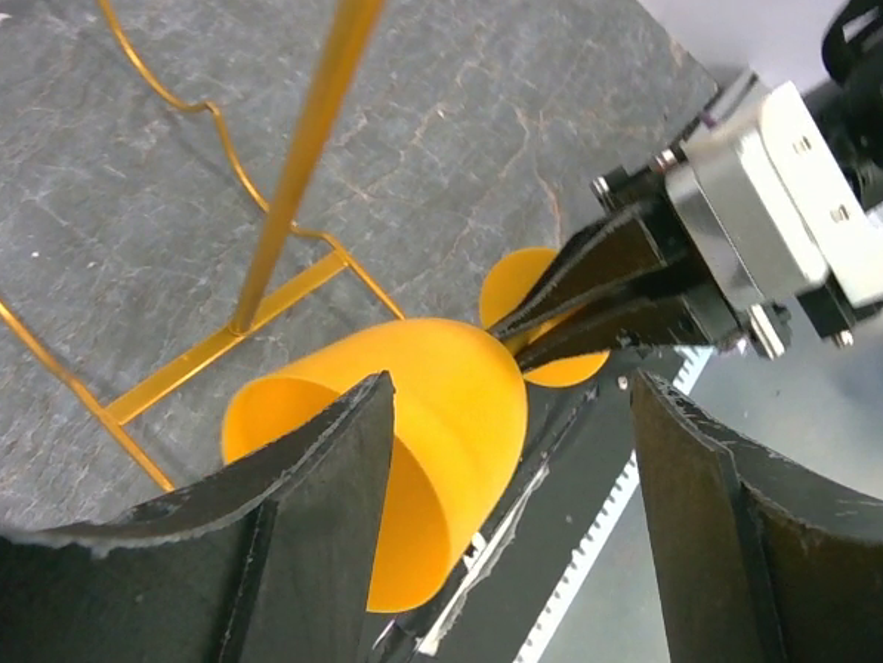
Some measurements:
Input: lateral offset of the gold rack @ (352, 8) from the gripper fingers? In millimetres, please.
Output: 39 millimetres left
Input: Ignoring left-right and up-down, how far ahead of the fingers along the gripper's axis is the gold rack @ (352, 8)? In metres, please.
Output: 0.075 metres
